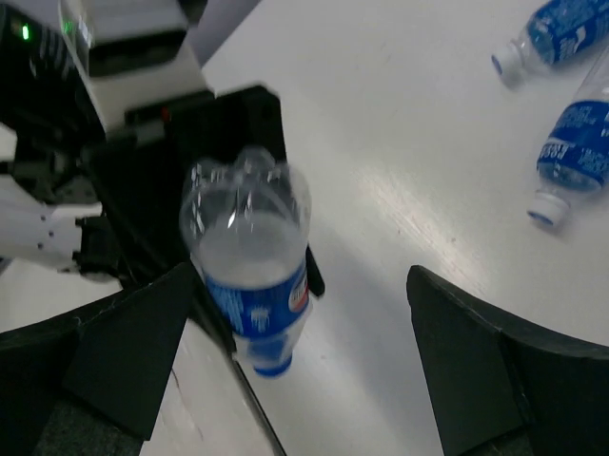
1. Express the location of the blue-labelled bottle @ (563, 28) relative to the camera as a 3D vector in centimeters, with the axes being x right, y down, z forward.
[25.1, -19.7, 36.9]
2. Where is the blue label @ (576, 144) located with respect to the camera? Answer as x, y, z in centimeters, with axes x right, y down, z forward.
[24.0, -7.3, 33.6]
